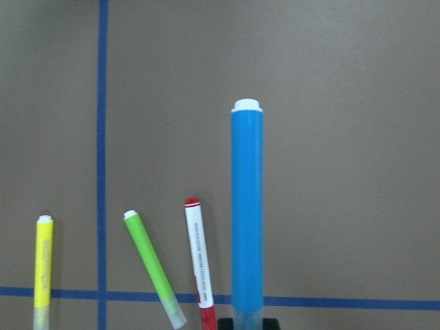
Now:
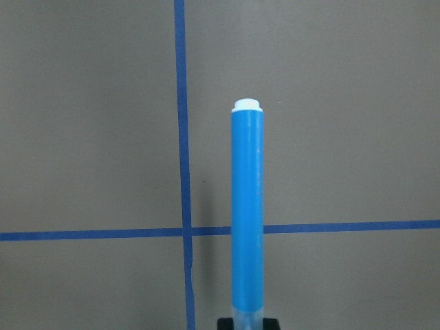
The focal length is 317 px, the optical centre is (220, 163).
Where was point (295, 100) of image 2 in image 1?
out of view
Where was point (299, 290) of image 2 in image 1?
out of view
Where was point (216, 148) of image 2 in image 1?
out of view
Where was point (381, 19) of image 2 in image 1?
out of view
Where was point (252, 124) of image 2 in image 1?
moved
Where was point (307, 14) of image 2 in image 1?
out of view
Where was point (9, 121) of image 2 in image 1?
hidden
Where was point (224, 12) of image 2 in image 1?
out of view
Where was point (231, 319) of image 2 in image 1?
on the gripper
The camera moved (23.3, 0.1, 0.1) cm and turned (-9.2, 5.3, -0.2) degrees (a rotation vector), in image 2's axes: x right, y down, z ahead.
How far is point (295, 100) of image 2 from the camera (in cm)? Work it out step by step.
Same point in image 1: out of view, so can't triangulate
Depth by eye ~ 33.3 cm
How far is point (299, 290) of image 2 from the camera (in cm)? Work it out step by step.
Same point in image 1: out of view, so can't triangulate
Depth by eye ~ 37.1 cm
